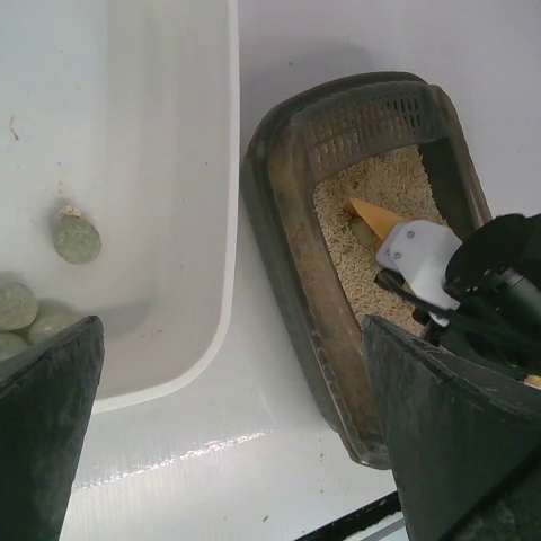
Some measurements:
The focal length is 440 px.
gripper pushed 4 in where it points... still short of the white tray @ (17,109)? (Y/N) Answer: Y
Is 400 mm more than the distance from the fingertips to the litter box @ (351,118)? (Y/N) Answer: Y
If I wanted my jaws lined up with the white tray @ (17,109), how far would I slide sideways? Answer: 15.6 cm to the left
